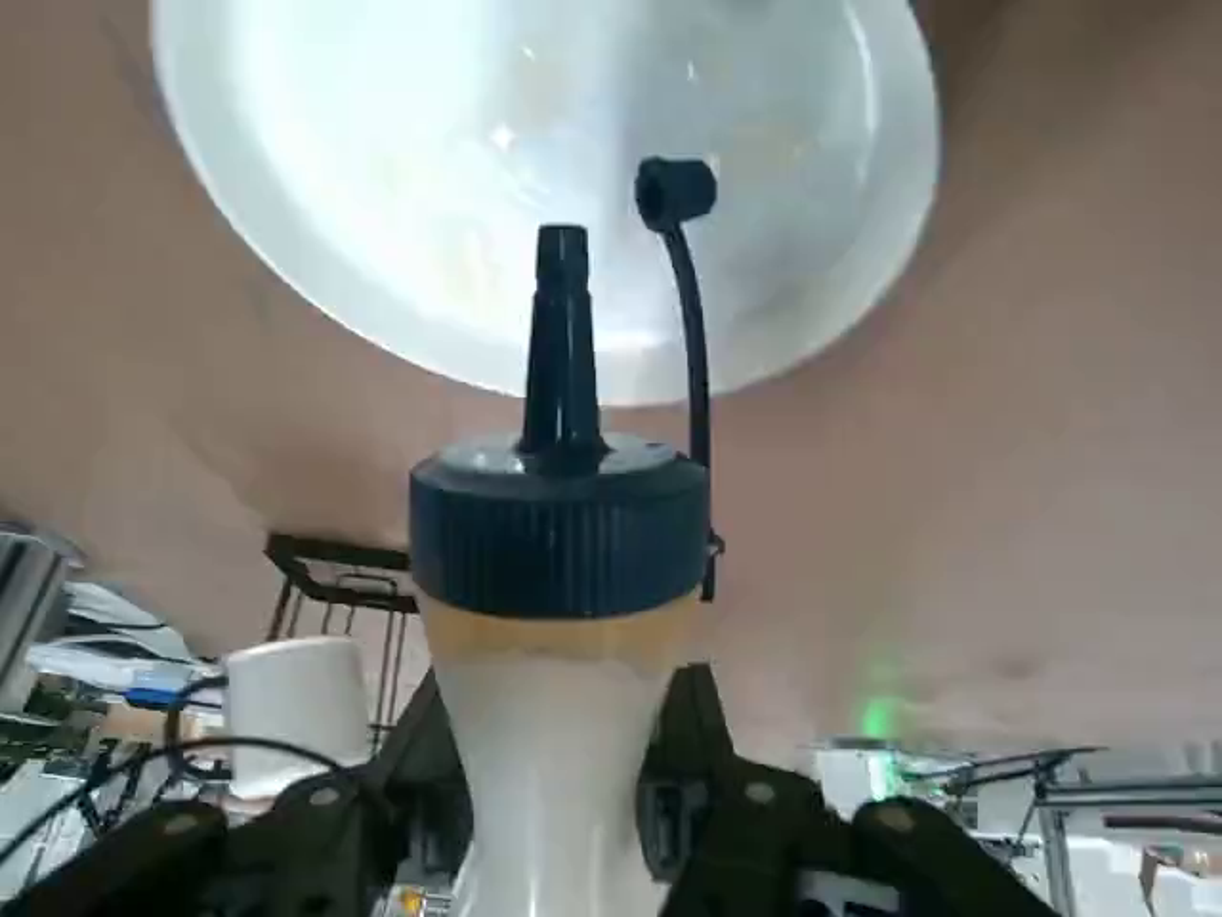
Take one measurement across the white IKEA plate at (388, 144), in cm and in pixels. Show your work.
Actual size ≈ 18.5 cm
Edges: (216, 202), (930, 202)
Size in pixels = 930 - 216 = 714 px
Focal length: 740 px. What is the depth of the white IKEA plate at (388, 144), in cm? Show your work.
Distance = focal length · actual size / size in pixels = 740 · 18.5 / 714 = 19.2 cm
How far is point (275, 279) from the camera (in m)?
0.264
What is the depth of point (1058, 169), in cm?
18.6
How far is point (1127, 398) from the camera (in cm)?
26.8
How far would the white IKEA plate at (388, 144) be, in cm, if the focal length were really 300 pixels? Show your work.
Distance = focal length · actual size / size in pixels = 300 · 18.5 / 714 = 7.8 cm
